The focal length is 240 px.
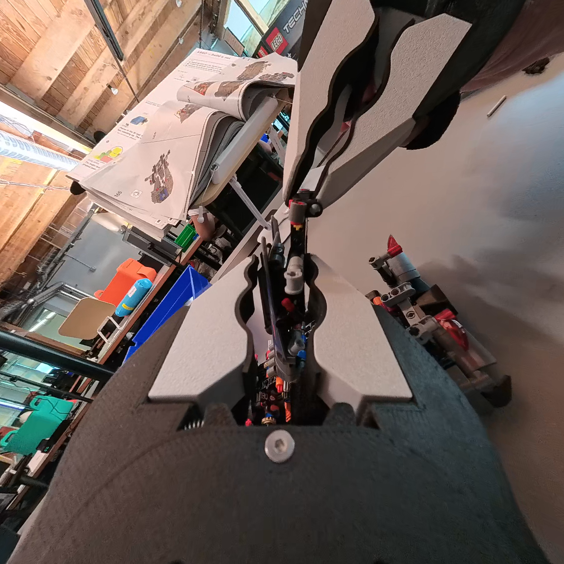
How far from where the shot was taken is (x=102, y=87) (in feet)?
14.260

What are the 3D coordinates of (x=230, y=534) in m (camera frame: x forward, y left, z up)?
(0.039, 0.008, -0.041)

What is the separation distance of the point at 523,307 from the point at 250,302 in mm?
161

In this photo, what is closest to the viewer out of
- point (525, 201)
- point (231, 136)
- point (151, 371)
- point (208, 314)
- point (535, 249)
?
point (151, 371)

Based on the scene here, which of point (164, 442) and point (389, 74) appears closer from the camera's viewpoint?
point (164, 442)

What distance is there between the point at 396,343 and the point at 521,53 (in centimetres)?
18.9

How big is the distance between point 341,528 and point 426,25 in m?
0.177

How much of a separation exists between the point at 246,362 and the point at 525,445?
142mm

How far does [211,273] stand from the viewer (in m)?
2.995

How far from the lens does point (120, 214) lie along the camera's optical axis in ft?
1.307

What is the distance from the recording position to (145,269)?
213.6 centimetres

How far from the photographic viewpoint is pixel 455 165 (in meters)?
0.244

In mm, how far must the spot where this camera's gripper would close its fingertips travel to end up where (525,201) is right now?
185

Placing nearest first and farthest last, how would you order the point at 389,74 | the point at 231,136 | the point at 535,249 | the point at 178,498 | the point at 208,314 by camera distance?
the point at 178,498 < the point at 208,314 < the point at 389,74 < the point at 535,249 < the point at 231,136

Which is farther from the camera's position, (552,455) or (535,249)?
(535,249)

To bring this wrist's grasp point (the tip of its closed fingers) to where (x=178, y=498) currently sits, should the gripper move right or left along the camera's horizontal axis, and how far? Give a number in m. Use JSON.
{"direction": "left", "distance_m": 0.019}

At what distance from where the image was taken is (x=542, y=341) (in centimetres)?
12.7

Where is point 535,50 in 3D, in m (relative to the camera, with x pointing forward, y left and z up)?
(0.136, -0.146, 0.133)

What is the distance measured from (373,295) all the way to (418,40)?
0.511ft

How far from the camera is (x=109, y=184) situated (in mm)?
401

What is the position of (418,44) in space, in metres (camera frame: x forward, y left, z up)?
(0.106, -0.061, 0.107)

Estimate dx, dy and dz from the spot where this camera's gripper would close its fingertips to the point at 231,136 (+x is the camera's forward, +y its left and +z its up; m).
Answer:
(0.255, 0.087, 0.234)

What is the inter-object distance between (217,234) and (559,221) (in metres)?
1.520

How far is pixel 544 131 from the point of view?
193 mm

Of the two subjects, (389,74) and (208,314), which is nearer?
(208,314)

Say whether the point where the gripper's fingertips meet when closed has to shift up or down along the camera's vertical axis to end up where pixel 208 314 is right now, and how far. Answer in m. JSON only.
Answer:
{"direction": "down", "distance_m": 0.028}

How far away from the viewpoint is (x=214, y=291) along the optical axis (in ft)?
0.331
